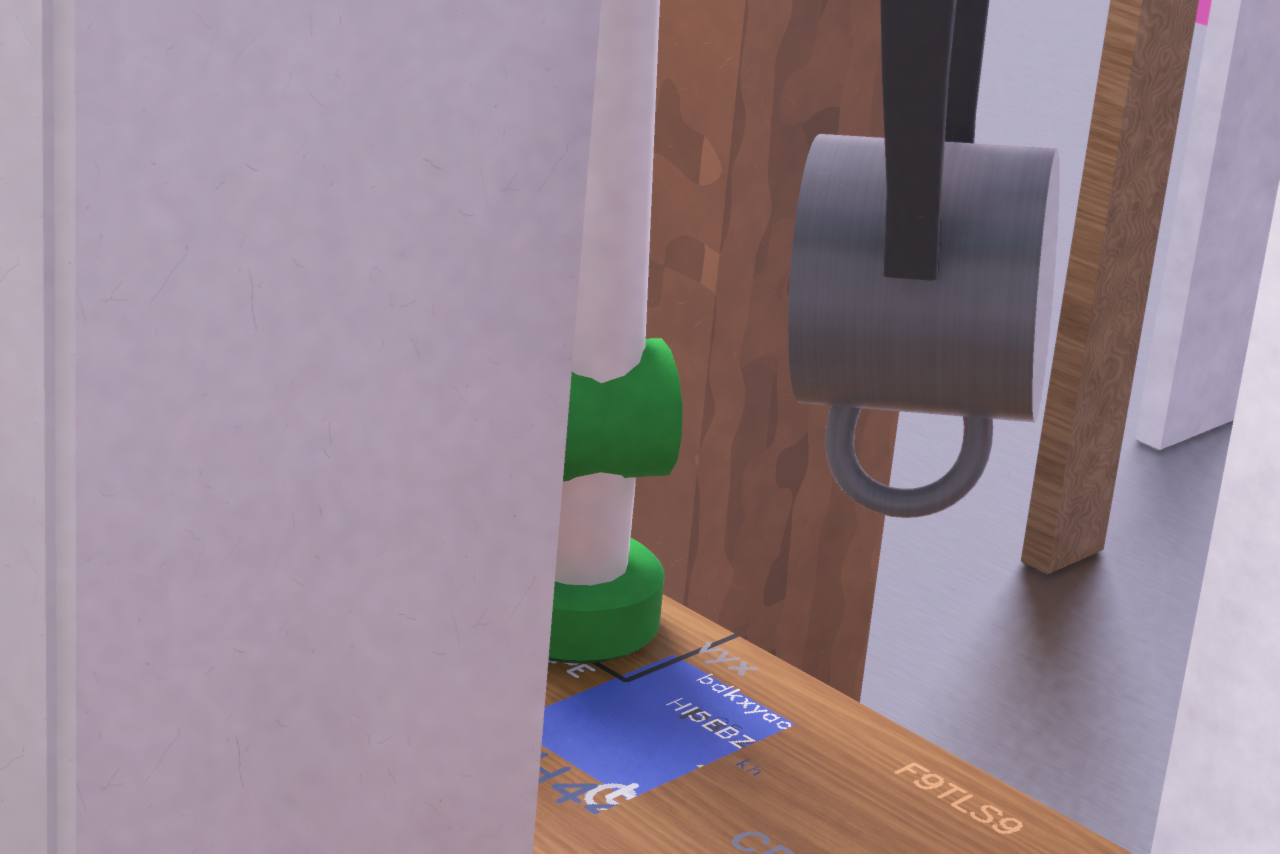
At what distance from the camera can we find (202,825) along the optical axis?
2.657ft

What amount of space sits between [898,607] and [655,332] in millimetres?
935

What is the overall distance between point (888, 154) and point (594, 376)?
17.54 inches

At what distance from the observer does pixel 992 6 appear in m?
5.931

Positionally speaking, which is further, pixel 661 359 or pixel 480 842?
pixel 661 359

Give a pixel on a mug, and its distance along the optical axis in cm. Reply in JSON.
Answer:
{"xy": [923, 326], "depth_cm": 86.8}

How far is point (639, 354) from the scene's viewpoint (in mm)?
1277

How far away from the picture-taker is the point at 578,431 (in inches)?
49.68

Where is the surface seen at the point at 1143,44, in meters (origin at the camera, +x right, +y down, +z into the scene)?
(0.585, -0.444, 3.149)

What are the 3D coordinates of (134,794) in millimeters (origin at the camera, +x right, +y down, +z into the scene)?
(-146, 106, 783)

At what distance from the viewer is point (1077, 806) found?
292.6 cm

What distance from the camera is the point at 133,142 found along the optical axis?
0.700 meters

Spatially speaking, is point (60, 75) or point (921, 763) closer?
point (60, 75)

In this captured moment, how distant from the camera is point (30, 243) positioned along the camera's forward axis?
2.309 feet

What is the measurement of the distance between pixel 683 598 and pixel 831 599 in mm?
230

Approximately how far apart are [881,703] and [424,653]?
2.270 meters

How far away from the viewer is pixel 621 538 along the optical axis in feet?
4.293
